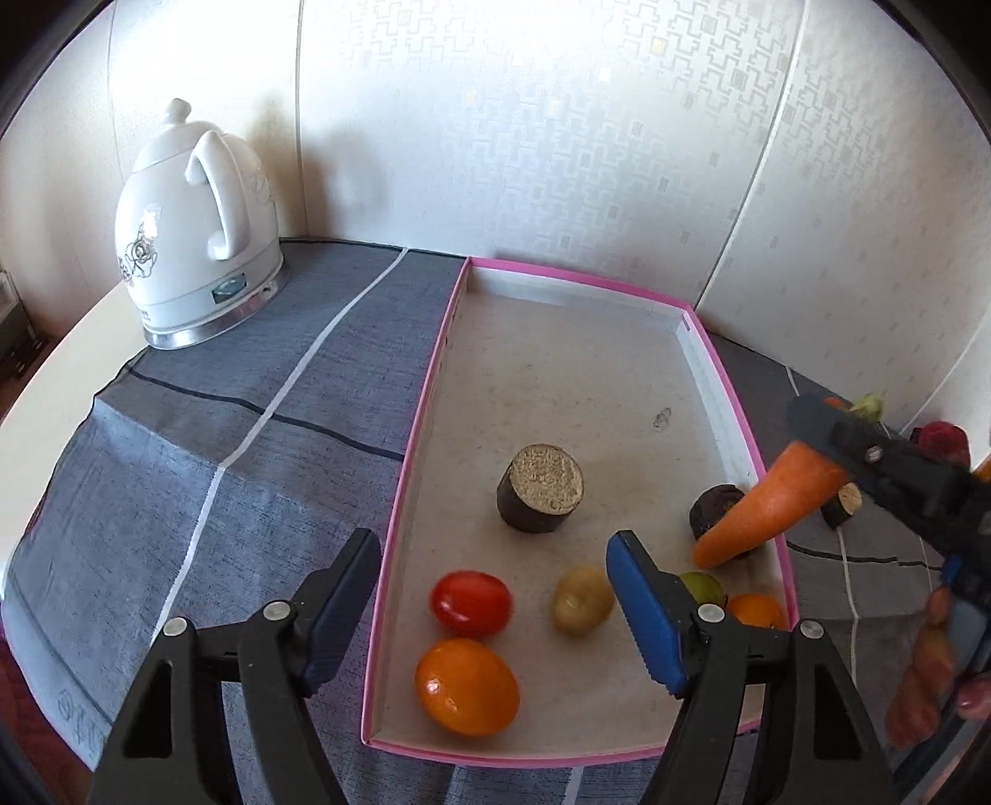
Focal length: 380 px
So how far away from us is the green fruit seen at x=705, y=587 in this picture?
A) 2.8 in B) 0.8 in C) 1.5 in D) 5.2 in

D) 5.2 in

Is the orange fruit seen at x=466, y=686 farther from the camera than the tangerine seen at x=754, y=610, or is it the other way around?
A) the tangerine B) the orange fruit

A) the tangerine

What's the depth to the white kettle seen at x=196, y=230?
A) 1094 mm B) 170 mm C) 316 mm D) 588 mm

B) 170 mm

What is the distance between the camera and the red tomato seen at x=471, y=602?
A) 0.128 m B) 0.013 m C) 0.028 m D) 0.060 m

A) 0.128 m

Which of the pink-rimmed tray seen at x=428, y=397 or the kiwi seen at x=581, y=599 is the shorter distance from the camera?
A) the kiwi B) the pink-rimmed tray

A) the kiwi

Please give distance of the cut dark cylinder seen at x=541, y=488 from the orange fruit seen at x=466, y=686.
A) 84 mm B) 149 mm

A) 84 mm

